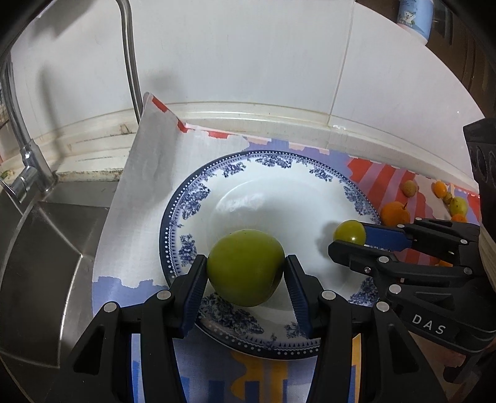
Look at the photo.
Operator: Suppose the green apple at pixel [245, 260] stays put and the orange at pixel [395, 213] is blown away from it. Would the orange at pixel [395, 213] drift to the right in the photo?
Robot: yes
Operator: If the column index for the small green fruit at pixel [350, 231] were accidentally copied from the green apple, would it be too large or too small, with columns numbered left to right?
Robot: too small
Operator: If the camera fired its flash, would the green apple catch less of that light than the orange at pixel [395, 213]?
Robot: no
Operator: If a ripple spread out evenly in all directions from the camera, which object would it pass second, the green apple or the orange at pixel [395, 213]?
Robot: the orange
